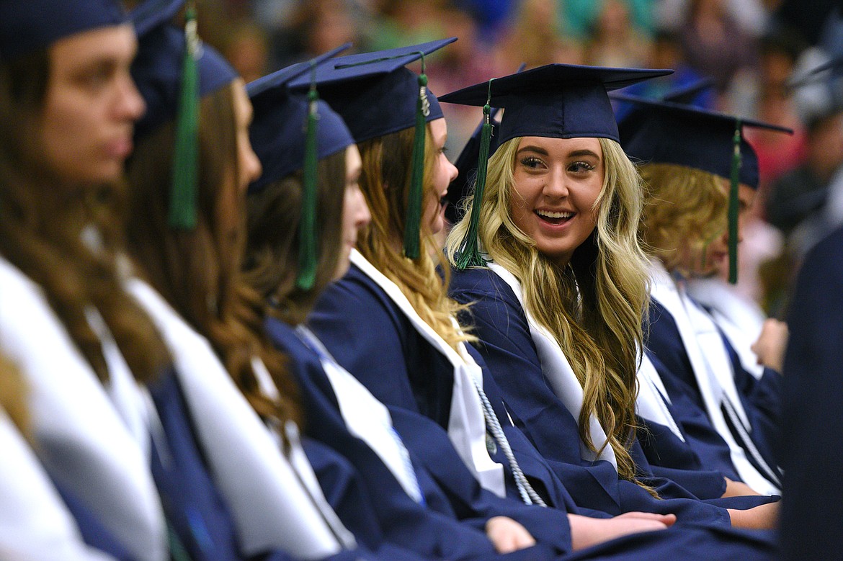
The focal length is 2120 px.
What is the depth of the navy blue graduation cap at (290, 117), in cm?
457.4
